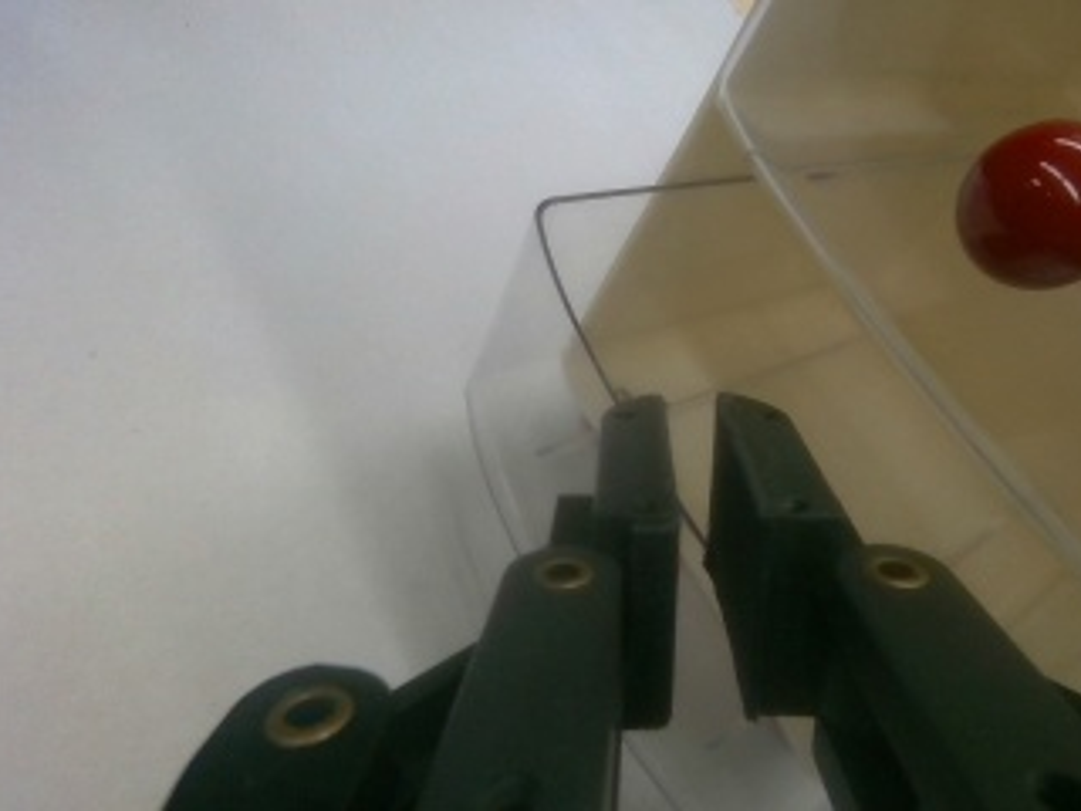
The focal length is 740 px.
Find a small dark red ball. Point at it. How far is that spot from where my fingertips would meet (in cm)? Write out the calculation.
Where the fingertips would meet: at (682, 448), depth ≈ 11.2 cm
Small dark red ball: at (1048, 194), depth ≈ 7.5 cm
Forward = object depth − fingertip depth = 7.5 − 11.2 = -3.7 cm
Right of the fingertips ≈ 3.5 cm
Down from the fingertips ≈ -2.8 cm
Straight-line distance = √(forward² + right² + down²) = √((-3.7)² + 3.5² + (-2.8)²) = 5.8 cm
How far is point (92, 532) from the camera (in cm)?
14.9
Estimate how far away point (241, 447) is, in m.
0.171
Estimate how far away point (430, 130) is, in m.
0.260
